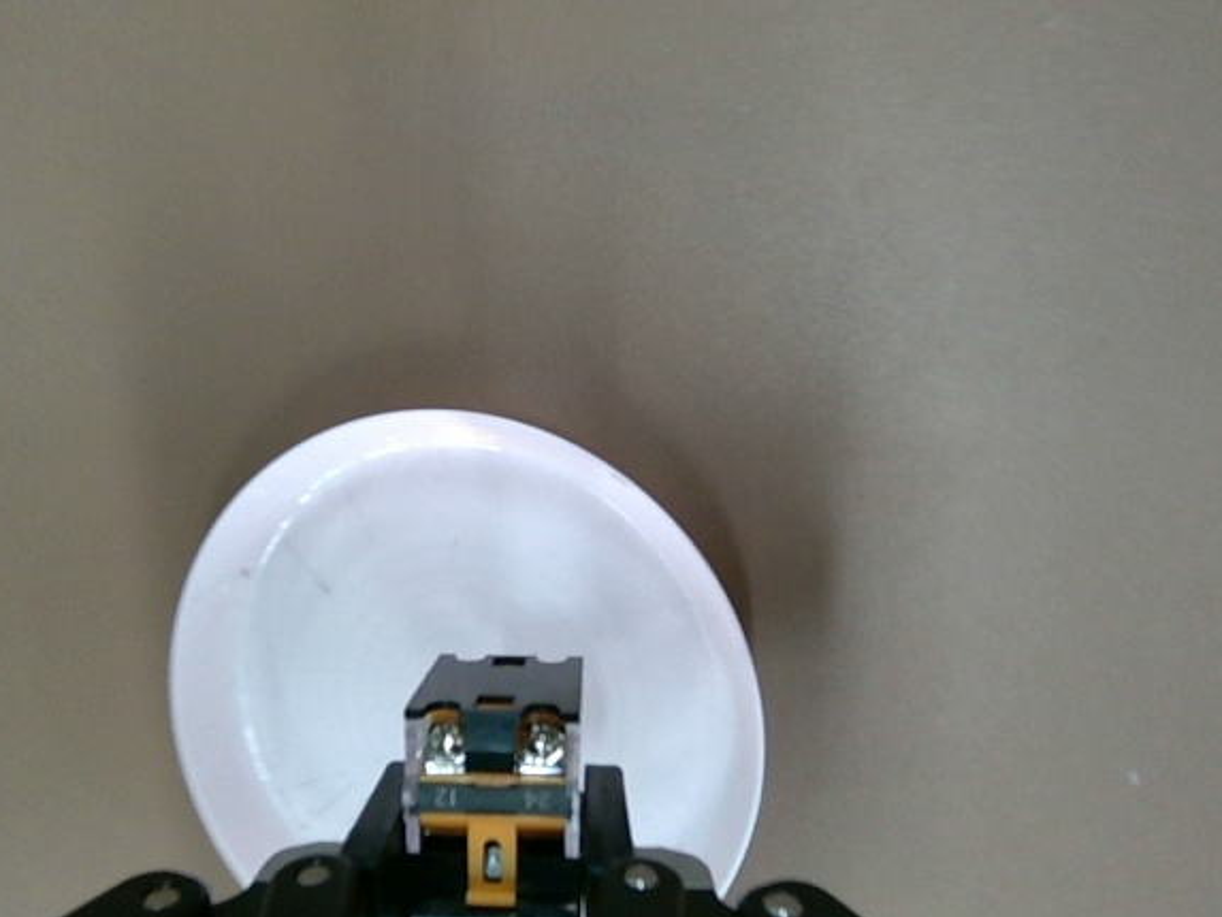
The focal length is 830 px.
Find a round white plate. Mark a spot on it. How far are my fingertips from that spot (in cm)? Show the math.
Where the fingertips would meet: at (507, 815), depth ≈ 16.4 cm
Round white plate: at (408, 538), depth ≈ 24.5 cm
Forward = object depth - fingertip depth = 24.5 - 16.4 = 8.1 cm
Right of the fingertips ≈ -3.5 cm
Down from the fingertips ≈ -5.3 cm
Total distance = √(forward² + right² + down²) = √(8.1² + (-3.5)² + (-5.3)²) = 10.3 cm
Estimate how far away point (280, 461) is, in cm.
24.3
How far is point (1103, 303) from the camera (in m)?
0.20
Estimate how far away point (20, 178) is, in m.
0.27
